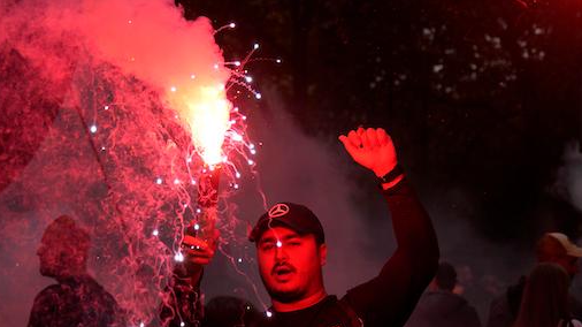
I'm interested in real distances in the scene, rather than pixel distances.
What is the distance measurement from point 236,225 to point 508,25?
872 centimetres

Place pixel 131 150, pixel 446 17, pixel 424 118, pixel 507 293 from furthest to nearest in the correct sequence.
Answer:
pixel 424 118
pixel 446 17
pixel 507 293
pixel 131 150

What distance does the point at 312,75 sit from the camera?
15.7m

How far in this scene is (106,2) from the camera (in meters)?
6.13

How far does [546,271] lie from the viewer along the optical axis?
6785mm

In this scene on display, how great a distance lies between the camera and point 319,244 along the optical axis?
413 cm

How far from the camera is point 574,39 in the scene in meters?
21.2

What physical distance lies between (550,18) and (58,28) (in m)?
15.4

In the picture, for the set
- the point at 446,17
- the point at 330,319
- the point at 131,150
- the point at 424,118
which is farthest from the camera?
the point at 424,118

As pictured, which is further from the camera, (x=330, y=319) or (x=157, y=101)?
(x=157, y=101)

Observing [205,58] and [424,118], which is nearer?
[205,58]

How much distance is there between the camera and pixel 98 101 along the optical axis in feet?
20.6

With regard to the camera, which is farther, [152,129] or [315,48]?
[315,48]

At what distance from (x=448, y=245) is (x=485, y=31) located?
6814 mm

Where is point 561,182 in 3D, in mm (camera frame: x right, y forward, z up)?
(5358, 25163, -367)

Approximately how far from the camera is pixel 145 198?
663cm

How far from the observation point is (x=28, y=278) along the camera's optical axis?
10184 mm

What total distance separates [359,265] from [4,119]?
10908 mm

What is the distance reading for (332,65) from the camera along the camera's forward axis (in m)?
15.4

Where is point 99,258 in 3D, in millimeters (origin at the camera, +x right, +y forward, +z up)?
(-1508, 10374, -755)

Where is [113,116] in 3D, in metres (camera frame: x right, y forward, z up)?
(-0.83, 6.19, 0.22)

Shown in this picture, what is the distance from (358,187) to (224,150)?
12728mm

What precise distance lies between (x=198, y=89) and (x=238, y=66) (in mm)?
229
